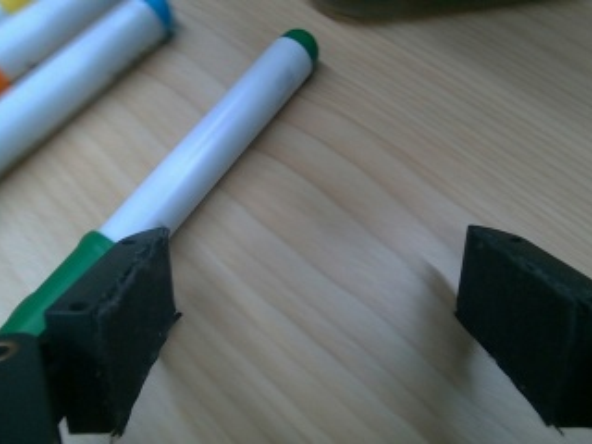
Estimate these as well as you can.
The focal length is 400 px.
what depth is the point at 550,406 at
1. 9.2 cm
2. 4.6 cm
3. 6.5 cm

3. 6.5 cm

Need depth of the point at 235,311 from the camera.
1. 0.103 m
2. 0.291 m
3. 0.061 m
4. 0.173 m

1. 0.103 m

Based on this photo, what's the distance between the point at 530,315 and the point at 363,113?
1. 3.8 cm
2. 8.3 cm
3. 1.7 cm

2. 8.3 cm

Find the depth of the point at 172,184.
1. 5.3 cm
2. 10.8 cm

2. 10.8 cm

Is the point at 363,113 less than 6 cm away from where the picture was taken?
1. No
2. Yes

1. No

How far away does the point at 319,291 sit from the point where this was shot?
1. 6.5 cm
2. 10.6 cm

2. 10.6 cm

